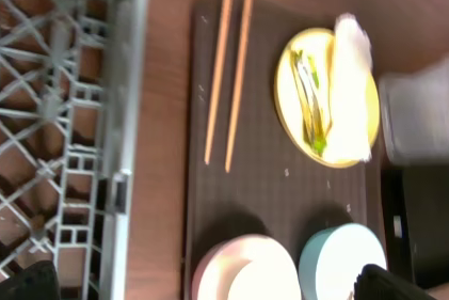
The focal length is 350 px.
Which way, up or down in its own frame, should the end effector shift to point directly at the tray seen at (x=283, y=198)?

Down.

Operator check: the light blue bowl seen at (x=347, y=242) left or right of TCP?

Right.

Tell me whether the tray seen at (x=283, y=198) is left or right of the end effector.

Right.

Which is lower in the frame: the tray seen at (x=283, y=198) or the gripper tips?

The gripper tips.

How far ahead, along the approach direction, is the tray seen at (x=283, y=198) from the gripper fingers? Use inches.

Around 11.8 in.

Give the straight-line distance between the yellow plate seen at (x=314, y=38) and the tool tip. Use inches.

Around 17.5 in.

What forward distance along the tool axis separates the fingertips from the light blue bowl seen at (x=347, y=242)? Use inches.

Around 11.2 in.

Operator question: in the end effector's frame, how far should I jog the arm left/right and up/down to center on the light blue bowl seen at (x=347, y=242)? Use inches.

Right 7.1 in, down 8.9 in.

